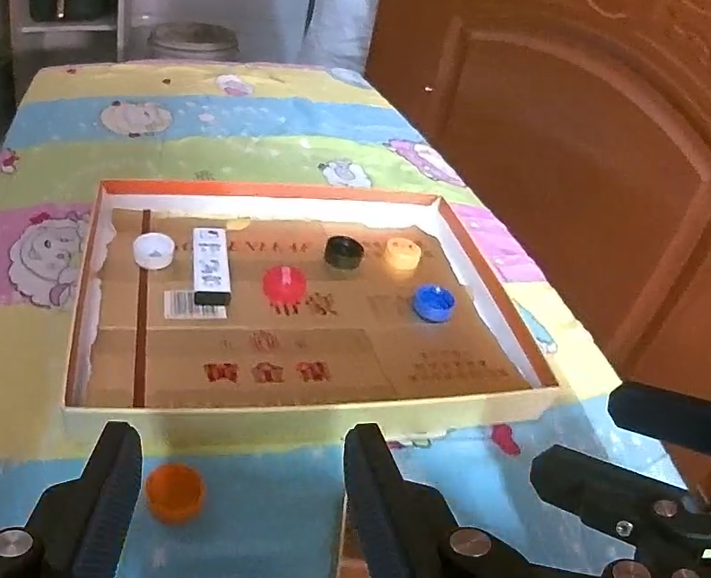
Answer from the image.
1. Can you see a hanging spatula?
No.
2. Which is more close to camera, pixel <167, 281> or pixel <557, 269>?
pixel <167, 281>
